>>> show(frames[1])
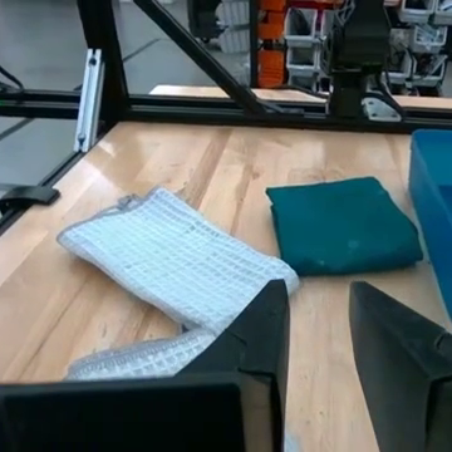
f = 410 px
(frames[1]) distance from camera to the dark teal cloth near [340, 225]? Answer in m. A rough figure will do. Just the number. 0.39
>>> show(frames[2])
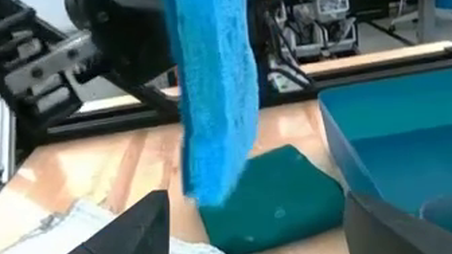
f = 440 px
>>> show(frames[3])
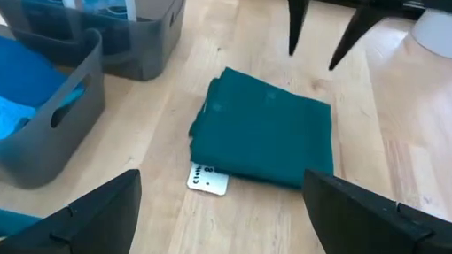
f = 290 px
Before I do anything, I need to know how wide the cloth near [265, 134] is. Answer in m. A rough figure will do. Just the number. 0.14
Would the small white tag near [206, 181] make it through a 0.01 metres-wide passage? no
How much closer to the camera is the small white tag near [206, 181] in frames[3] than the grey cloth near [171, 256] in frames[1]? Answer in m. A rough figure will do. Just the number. 0.09
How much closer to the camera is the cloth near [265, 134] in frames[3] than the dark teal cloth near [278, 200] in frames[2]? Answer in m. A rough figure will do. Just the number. 0.12
